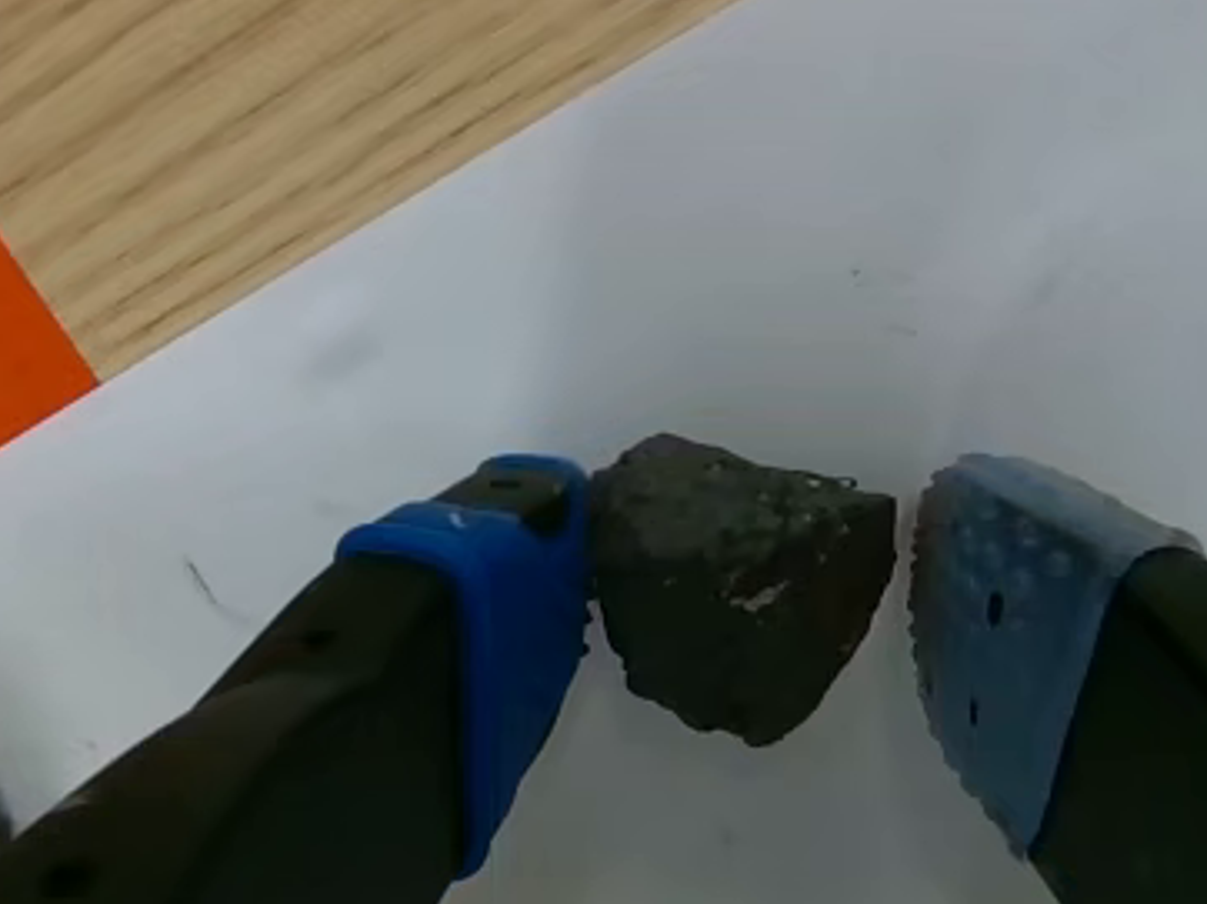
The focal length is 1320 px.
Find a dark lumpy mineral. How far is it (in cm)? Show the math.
Location: (741, 572)
Edges: (591, 558), (865, 631)
Apparent size = sqrt((865 - 591)^2 + (631 - 558)^2) = 284 px
Physical size ≈ 2.7 cm
Depth = focal length * physical size / apparent size = 1320 * 2.7 / 284 = 12.5 cm
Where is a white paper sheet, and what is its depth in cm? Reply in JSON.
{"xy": [1105, 171], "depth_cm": 10.9}
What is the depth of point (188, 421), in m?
0.12
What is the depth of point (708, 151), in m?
0.11
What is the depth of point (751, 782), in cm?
12.8
